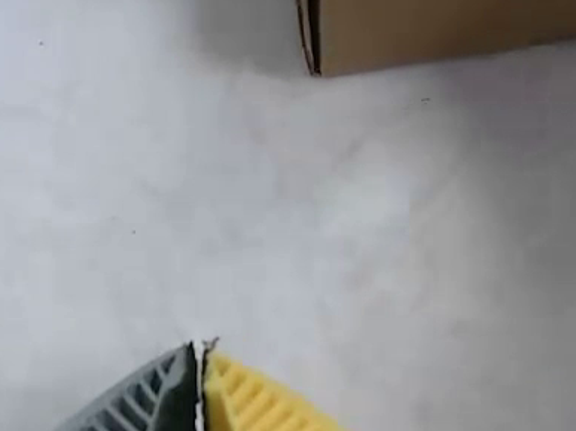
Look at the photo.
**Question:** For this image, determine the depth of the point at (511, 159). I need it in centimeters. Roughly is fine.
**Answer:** Roughly 20 centimeters

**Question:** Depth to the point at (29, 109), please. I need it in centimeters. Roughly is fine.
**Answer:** Roughly 22 centimeters

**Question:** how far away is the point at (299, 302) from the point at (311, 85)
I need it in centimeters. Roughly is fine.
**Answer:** Roughly 7 centimeters

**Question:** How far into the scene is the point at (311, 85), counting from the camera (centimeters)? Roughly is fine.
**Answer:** Roughly 21 centimeters

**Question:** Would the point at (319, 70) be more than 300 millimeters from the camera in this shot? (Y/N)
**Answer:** N

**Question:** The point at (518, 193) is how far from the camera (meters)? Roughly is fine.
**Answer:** Roughly 0.19 meters

